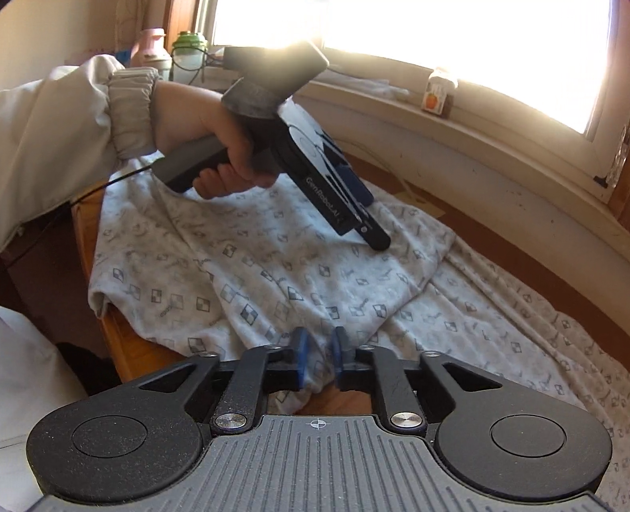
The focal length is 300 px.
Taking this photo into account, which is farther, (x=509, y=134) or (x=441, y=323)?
(x=509, y=134)

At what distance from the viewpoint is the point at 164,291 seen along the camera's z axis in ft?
0.571

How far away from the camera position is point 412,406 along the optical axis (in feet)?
0.197

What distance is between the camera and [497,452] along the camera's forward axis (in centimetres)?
4.0

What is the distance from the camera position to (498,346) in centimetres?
18.9

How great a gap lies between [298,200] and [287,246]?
77 millimetres

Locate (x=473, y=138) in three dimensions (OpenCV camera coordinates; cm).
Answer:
(19.1, -14.4, 30.7)

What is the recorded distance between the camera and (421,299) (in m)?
0.218

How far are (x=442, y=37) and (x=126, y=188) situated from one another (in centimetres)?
55.3

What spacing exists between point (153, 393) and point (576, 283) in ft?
1.458

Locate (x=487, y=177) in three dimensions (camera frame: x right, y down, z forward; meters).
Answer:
(0.230, -0.106, 0.343)

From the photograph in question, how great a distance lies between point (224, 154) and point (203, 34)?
1.142 metres

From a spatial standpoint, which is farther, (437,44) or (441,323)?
(437,44)

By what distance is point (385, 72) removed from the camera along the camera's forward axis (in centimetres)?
47.8

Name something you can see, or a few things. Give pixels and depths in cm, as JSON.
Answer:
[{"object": "pale cuffed sleeve", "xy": [129, 112], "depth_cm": 20.2}]

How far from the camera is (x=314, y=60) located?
0.169 m

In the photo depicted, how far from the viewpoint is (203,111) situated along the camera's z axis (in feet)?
0.696

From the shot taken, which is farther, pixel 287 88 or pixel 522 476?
pixel 287 88
